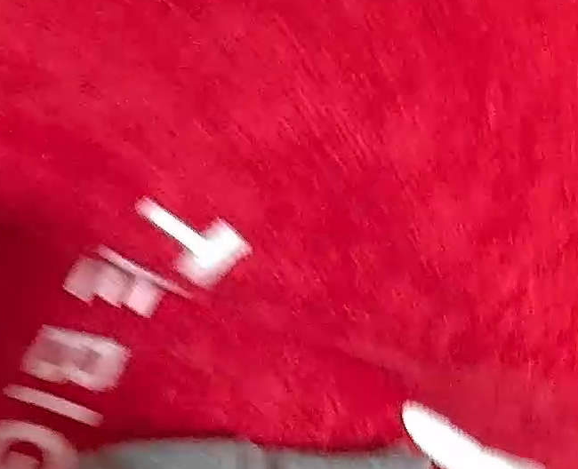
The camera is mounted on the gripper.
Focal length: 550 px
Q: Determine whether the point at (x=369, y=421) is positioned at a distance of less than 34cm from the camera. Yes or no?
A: Yes.
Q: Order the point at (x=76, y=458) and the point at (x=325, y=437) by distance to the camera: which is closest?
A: The point at (x=76, y=458).
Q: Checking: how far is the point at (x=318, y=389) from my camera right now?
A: 25.0cm.
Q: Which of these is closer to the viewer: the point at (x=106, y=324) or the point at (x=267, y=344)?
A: The point at (x=106, y=324).
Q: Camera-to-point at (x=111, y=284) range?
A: 22.8cm.
